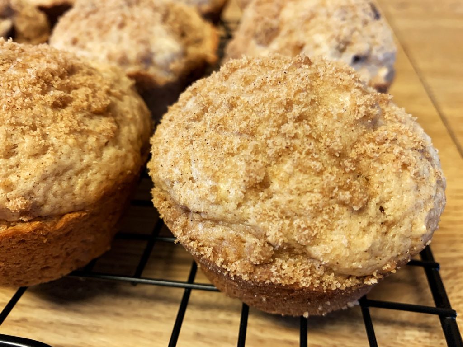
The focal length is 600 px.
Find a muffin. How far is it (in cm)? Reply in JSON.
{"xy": [294, 182], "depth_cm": 14.6}
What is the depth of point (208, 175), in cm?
14.9
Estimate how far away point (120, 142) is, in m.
0.177
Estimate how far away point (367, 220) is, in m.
0.147
